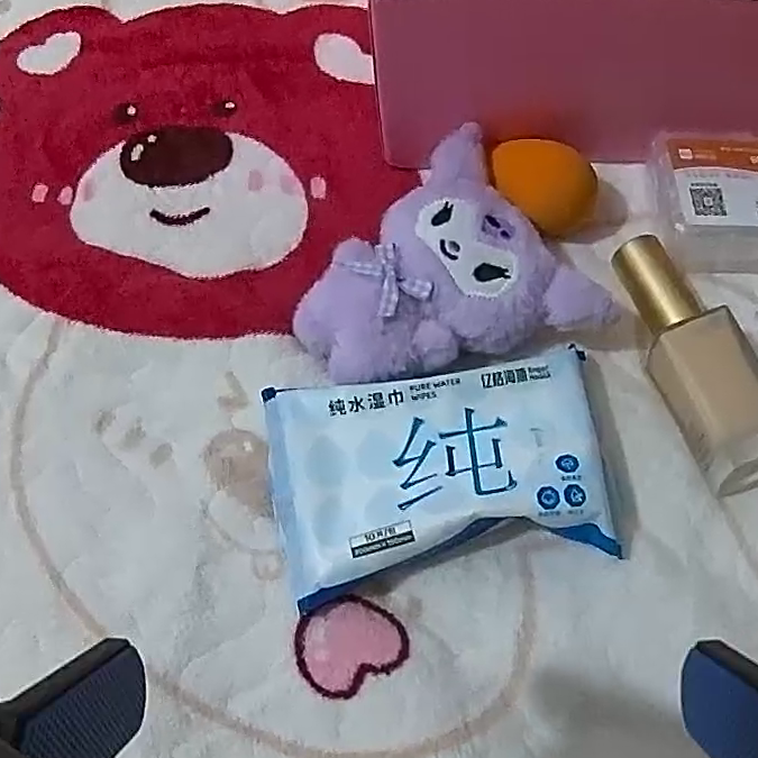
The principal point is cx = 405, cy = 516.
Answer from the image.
Express the location of the purple plush toy relative to the camera as a 3D vector in millimeters, with the axes being x right, y down, z forward.
Answer:
(19, -71, 311)
Give three numbers, x, y, z, in millimeters: the position of the orange ball relative to the camera, with axes x right, y down, z forward.
Answer:
(57, -114, 335)
